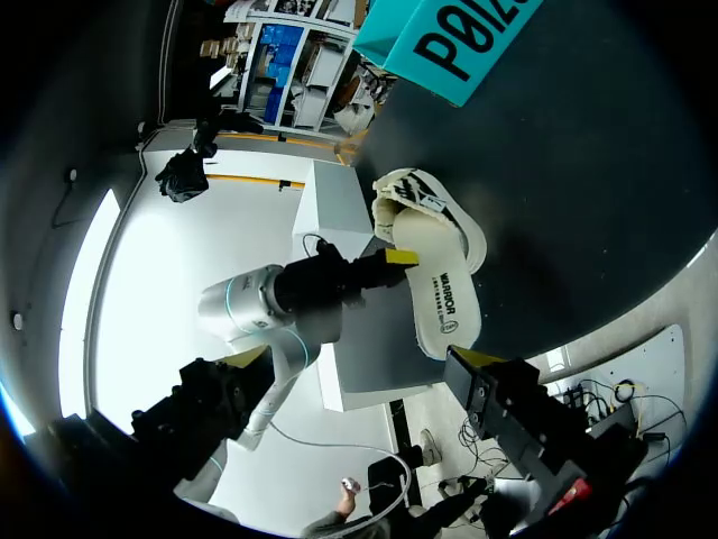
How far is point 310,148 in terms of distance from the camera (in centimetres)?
221.0

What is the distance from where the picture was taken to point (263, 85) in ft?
7.65

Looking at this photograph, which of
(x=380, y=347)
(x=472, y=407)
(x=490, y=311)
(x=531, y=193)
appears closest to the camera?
(x=472, y=407)

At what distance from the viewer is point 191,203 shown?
5.307 ft

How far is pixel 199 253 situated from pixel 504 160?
1.91 metres

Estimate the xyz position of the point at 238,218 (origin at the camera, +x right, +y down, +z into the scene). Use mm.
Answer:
(-1025, -411, 1752)

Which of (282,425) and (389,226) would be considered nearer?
(389,226)

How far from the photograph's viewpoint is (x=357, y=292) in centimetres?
32.0

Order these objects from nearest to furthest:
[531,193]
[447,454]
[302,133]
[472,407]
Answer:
[472,407] < [531,193] < [447,454] < [302,133]

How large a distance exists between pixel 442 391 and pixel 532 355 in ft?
4.22

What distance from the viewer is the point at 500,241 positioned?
261 millimetres

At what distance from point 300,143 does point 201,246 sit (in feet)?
4.19

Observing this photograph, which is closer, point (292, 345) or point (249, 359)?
point (249, 359)

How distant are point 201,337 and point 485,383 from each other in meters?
1.71

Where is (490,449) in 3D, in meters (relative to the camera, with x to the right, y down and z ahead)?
(0.692, 0.973, 0.835)

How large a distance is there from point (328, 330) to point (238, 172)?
7.387ft

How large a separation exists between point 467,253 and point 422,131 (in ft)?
0.95

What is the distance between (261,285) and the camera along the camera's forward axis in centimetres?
30.7

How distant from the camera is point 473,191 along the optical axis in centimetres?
30.1

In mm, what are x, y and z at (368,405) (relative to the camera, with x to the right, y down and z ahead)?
(38, 755, 1137)

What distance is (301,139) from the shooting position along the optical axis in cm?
199.8

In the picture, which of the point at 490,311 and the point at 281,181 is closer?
the point at 490,311

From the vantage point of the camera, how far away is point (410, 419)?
152.4cm
